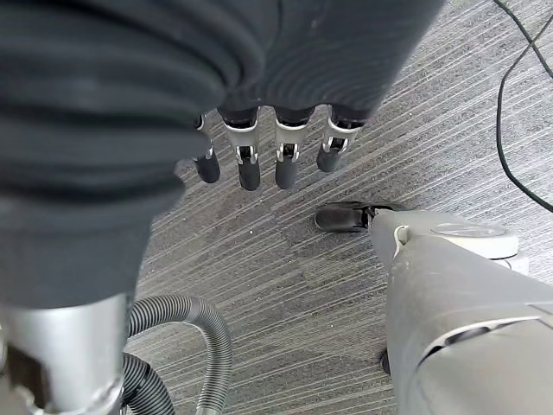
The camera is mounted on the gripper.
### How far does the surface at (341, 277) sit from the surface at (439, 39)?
~50.7 cm.

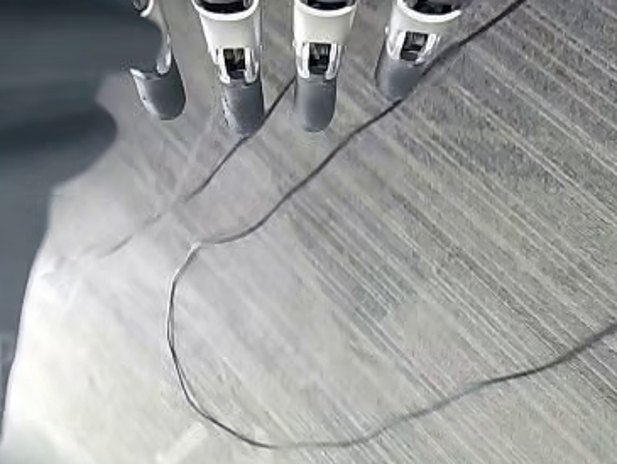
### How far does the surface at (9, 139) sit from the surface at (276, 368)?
~103.2 cm.

